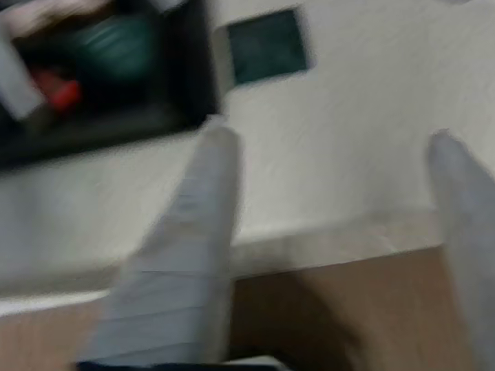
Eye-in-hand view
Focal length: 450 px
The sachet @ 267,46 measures 7.7 cm across.
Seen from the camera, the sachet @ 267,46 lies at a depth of 44.1 cm.
